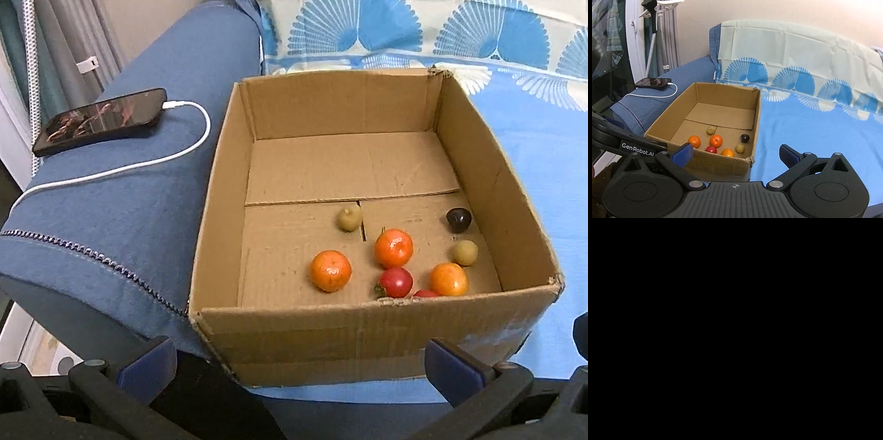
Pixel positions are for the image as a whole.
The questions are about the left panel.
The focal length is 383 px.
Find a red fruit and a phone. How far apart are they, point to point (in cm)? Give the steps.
Red fruit: at (395, 283), depth ≈ 34.8 cm
Phone: at (100, 121), depth ≈ 36.0 cm
Gap across the image ≈ 35.2 cm
Depth gap = 36.0 - 34.8 = 1.2 cm
Total distance = sqrt(gap across the image^2 + depth gap^2) = sqrt(35.2^2 + 1.2^2) = 35.2 cm
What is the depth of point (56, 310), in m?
0.28
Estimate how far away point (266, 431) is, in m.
0.34
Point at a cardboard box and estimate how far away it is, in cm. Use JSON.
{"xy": [364, 342], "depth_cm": 28.3}
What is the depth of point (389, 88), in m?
0.47
